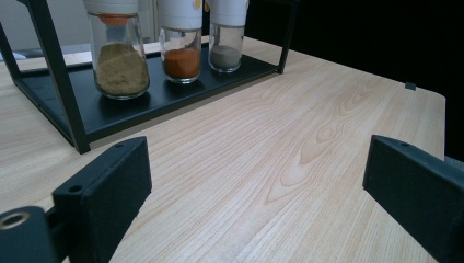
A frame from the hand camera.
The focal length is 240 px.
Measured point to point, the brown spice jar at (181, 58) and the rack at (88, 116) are 16.5 centimeters apart.
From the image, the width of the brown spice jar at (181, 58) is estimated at 6.0 centimeters.
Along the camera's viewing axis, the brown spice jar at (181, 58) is 38.7 centimeters out.
